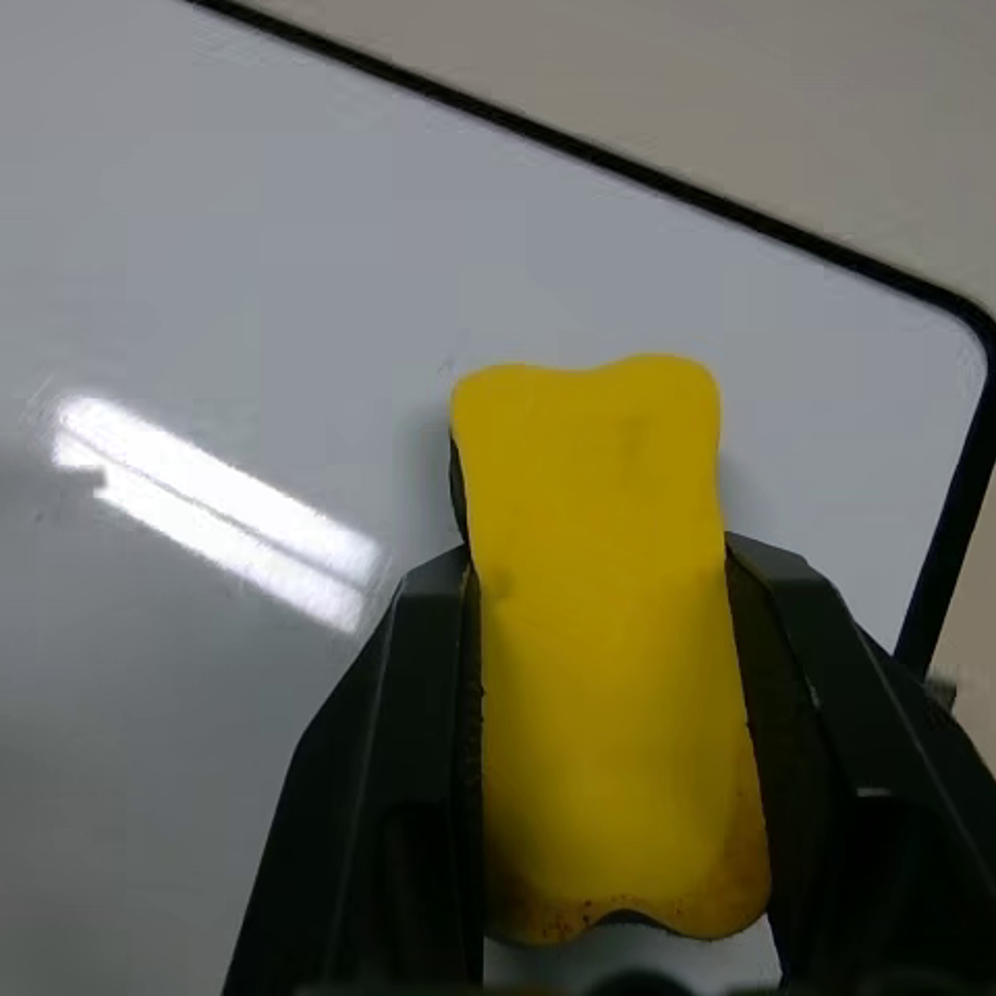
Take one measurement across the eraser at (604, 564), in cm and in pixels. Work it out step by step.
Physical size: about 6.3 cm
Edge pixels: (590, 369), (631, 911)
Size in the image = sqrt((631 - 590)^2 + (911 - 369)^2) = 544 px
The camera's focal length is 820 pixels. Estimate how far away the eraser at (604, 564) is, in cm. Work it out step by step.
Distance = focal length * physical size / size in the image = 820 * 6.3 / 544 = 9.5 cm
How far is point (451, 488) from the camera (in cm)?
11.7
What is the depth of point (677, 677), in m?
0.089
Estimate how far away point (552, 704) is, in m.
0.089
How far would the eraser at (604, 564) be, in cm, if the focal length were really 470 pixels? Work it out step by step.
Distance = focal length * physical size / size in the image = 470 * 6.3 / 544 = 5.4 cm
